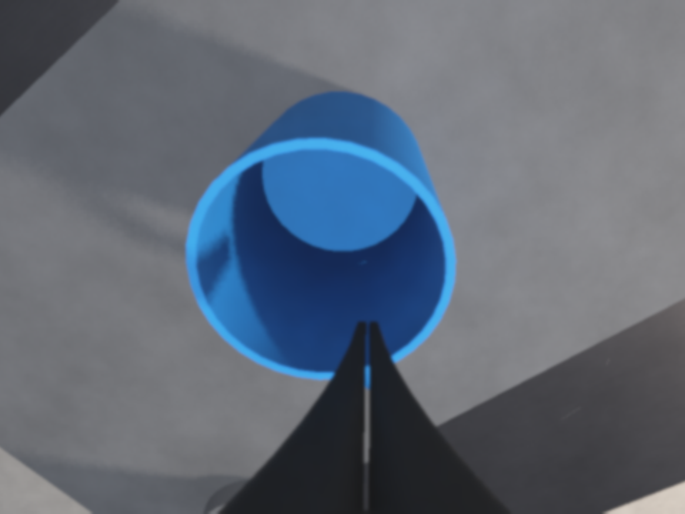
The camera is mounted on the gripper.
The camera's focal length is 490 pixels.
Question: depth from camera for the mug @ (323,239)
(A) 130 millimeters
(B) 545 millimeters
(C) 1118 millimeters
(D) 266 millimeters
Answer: (D)

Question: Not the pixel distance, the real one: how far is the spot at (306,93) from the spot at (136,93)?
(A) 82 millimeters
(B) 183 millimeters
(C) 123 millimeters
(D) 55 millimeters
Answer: (A)

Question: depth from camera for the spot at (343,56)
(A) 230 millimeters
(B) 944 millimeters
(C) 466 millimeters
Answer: (A)

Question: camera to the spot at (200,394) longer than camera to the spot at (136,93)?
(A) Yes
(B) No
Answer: (A)

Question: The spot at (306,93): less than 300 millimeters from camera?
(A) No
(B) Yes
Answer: (B)

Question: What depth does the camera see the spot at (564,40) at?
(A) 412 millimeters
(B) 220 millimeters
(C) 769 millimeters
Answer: (B)

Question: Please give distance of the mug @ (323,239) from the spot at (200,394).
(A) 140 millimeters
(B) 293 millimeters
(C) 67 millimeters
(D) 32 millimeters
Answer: (A)

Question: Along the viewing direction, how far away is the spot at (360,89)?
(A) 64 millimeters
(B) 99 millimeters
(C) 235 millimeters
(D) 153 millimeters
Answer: (C)

